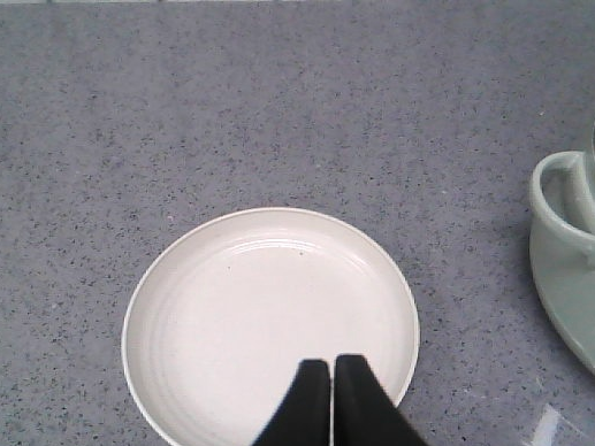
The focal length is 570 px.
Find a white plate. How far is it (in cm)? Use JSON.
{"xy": [262, 290], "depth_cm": 41.8}
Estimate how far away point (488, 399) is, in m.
0.388
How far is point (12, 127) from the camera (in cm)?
51.3
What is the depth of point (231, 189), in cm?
47.9
